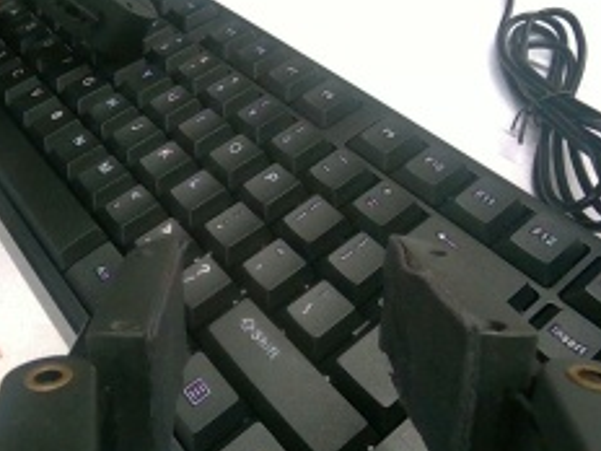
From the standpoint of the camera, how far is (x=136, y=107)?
0.21 meters

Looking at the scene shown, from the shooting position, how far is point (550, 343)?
141mm

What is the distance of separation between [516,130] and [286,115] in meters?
0.09

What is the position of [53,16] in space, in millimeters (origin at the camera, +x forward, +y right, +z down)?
(223, -101, -86)

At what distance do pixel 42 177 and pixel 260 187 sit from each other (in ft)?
0.25

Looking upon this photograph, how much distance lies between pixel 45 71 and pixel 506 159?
0.599ft

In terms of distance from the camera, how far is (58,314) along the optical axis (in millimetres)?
170

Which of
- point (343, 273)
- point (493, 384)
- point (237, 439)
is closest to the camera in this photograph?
point (493, 384)

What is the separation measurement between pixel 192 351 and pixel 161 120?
9.1 cm

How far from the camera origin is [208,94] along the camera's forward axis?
0.21 metres

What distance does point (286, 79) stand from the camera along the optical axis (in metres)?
0.21

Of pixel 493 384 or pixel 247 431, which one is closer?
pixel 493 384

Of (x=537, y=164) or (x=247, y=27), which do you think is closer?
(x=537, y=164)

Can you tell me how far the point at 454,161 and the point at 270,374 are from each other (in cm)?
8.8

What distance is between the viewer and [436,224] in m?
0.16

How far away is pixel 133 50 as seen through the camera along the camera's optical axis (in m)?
0.23

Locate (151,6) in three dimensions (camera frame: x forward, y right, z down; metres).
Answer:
(0.227, -0.061, -0.089)

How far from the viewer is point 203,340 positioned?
0.15 metres

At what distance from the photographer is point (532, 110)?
0.22 m

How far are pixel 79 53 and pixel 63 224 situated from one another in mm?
94

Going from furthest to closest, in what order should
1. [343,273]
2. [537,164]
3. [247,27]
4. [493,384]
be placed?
[247,27] > [537,164] > [343,273] > [493,384]

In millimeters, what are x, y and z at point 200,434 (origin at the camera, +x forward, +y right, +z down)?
(129, -24, 49)

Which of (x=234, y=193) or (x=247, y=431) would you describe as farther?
(x=234, y=193)
